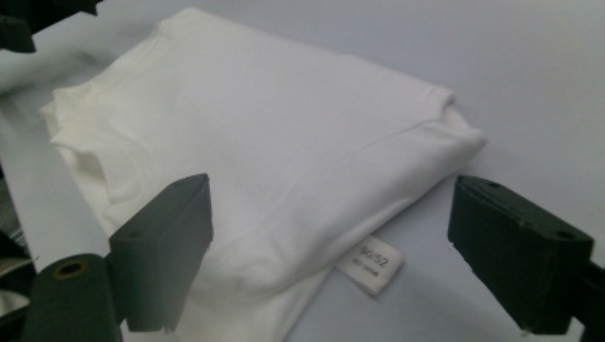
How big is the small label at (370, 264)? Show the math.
True size ≈ 2.2 cm
Opposite edges: (356, 281), (389, 244)
Size in the image = sqrt((389 - 356)^2 + (281 - 244)^2) = 50 px
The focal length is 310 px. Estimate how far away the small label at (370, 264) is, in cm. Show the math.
Depth = focal length * true size / size in the image = 310 * 2.2 / 50 = 13.6 cm
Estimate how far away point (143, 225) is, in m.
0.068
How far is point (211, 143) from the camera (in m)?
0.205
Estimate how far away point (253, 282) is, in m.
0.140
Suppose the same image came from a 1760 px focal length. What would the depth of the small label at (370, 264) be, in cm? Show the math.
Depth = focal length * true size / size in the image = 1760 * 2.2 / 50 = 77.4 cm
